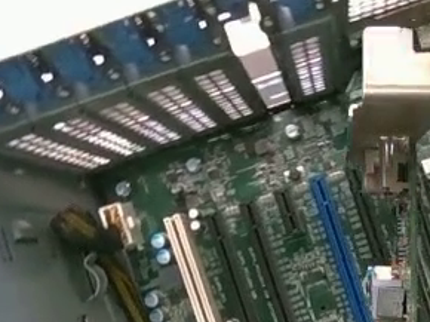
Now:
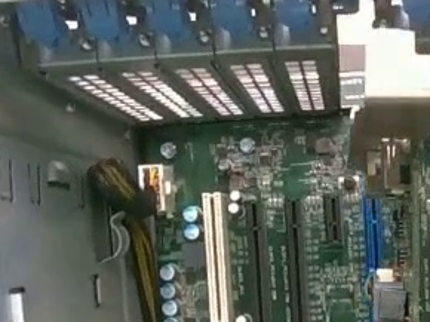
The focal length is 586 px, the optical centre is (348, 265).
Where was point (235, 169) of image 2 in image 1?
[188, 190]
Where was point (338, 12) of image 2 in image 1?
[226, 21]
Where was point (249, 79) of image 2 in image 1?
[171, 102]
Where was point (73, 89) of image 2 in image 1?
[17, 154]
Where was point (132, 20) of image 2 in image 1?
[48, 76]
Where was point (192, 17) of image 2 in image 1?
[98, 59]
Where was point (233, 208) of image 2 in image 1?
[195, 225]
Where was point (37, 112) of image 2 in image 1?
out of view
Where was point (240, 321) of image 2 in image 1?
out of view
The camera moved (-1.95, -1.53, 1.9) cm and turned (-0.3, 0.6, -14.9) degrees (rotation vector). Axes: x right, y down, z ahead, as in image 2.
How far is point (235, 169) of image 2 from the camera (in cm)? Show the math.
In image 1: (188, 190)
Lens distortion: small
Corrected for the turn = (188, 190) rotated by (0.3, -0.6, 14.9) degrees = (206, 147)
Parallax in x = 206 - 235 = -29 px
Pixels from centre = 206 - 348 = -142 px
Depth = (focal length * move right - pixels from centre * move ahead) / parallax = (586 * (-1.95) - (-142) * 1.9) / (-29) = (-1142.7 - (-269.8)) / (-29) = -872.9 / (-29) = 30.1 cm
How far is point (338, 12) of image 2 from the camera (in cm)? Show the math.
In image 1: (226, 21)
Lens distortion: small
Corrected for the turn = (226, 21) rotated by (0.3, -0.6, 14.9) degrees = (287, -7)
Parallax in x = 287 - 338 = -51 px
Pixels from centre = 287 - 348 = -61 px
Depth = (focal length * move right - pixels from centre * move ahead) / parallax = (586 * (-1.95) - (-61) * 1.9) / (-51) = (-1142.7 - (-115.9)) / (-51) = -1026.8 / (-51) = 20.1 cm
